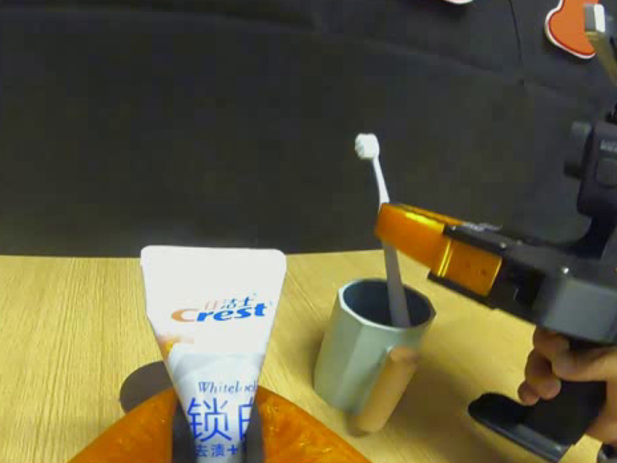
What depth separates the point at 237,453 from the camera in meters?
0.10

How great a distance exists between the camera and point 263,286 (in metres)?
0.11

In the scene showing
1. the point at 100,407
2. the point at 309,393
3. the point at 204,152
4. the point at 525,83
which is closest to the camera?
the point at 100,407

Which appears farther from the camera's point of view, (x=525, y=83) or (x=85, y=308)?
(x=525, y=83)

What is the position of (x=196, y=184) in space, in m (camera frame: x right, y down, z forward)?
(-0.125, -0.060, 0.461)

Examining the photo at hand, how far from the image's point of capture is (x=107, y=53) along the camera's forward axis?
33.6 cm

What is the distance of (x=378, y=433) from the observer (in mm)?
328

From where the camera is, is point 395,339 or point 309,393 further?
point 309,393

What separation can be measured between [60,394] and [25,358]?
59mm

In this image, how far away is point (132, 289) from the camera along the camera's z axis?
0.45m

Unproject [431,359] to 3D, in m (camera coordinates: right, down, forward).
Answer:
(0.140, 0.158, 0.437)

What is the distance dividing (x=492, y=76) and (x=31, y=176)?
23.82 inches

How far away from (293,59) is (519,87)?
0.37 meters

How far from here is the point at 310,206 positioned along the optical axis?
21.07 inches

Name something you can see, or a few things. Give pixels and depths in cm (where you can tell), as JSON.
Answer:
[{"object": "cup", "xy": [365, 355], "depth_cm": 30.7}, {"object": "toothbrush", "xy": [386, 246]}, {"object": "toothpaste", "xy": [212, 339], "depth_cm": 10.9}]

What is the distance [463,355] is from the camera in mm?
453

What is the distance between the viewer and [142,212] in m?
0.46

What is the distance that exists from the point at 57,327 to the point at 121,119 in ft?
0.82
